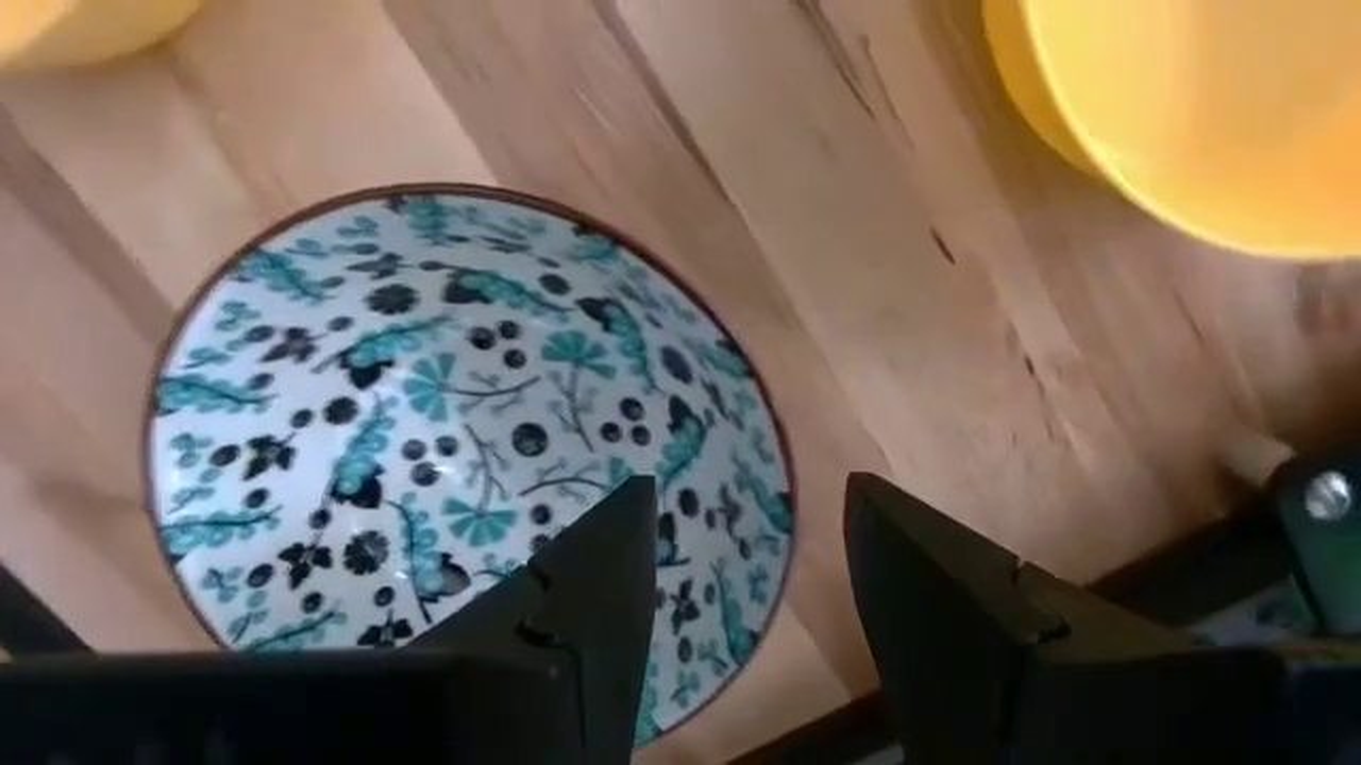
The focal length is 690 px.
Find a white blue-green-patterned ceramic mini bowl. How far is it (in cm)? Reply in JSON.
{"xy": [441, 360], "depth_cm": 16.4}
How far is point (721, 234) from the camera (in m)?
0.167
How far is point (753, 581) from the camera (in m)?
0.135
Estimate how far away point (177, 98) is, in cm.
15.8
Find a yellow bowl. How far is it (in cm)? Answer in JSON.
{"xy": [1187, 94], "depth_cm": 15.4}
